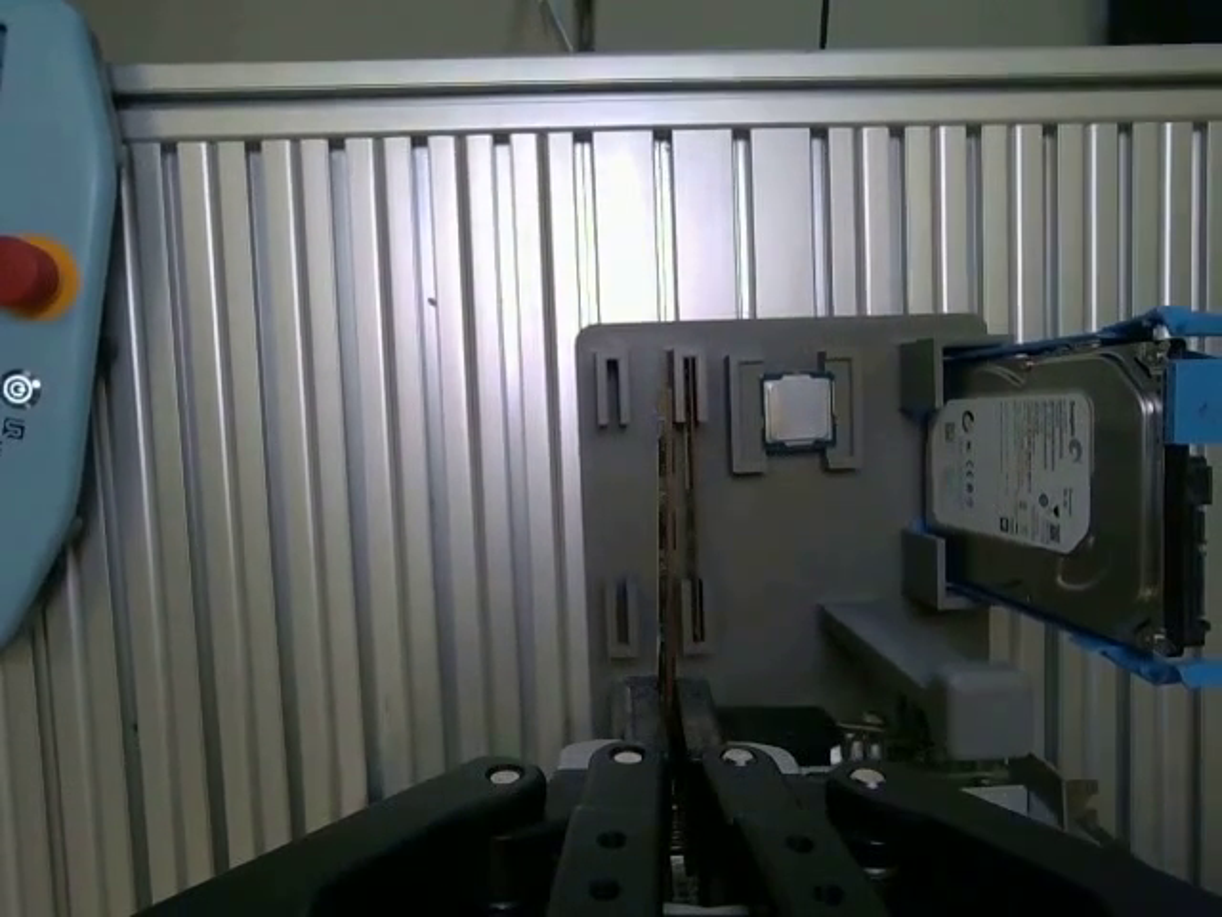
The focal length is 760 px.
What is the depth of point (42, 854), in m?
0.38
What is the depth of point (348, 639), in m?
0.38
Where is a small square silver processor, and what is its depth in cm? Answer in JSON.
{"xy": [799, 421], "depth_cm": 36.0}
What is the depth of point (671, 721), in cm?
13.8
